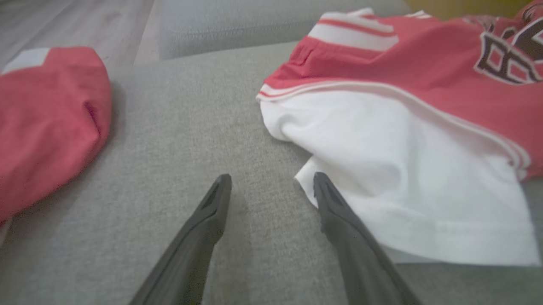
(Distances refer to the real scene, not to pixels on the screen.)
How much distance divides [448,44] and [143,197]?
21.8 cm

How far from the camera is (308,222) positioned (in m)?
0.098

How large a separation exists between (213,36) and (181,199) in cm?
34.8

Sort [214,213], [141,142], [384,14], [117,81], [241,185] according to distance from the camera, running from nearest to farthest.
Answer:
[214,213], [241,185], [141,142], [117,81], [384,14]

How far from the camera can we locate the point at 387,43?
15.2 centimetres

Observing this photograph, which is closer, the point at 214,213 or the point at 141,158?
the point at 214,213

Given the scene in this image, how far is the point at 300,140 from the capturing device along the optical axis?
0.392ft

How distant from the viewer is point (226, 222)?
98 millimetres

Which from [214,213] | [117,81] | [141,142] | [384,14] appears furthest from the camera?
[384,14]

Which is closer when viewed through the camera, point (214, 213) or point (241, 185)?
point (214, 213)

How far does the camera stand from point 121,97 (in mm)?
169

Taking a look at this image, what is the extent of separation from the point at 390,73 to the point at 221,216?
14.7 cm

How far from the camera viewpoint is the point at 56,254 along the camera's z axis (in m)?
0.090

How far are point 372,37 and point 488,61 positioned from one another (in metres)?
0.086

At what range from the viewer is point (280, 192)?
0.353ft

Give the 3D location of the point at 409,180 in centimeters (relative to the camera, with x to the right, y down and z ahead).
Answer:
(6.5, 1.3, 9.7)

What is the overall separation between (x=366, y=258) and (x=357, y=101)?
0.098m

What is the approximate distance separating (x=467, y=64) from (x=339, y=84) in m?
0.095

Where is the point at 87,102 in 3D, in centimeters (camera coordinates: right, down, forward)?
(-11.6, -3.2, 12.8)

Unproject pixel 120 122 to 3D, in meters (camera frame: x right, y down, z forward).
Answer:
(-0.108, -0.022, 0.148)

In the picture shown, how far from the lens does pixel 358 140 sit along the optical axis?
0.365 ft

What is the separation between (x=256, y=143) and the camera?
13.0 cm

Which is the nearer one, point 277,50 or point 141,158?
point 141,158
